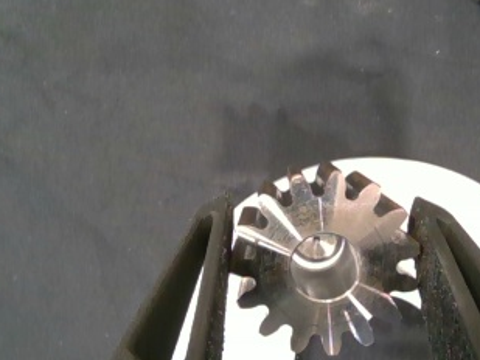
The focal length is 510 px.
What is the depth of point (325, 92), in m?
0.16
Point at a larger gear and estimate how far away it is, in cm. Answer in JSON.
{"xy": [325, 214], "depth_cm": 11.2}
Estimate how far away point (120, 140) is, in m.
0.16
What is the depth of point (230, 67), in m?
0.16
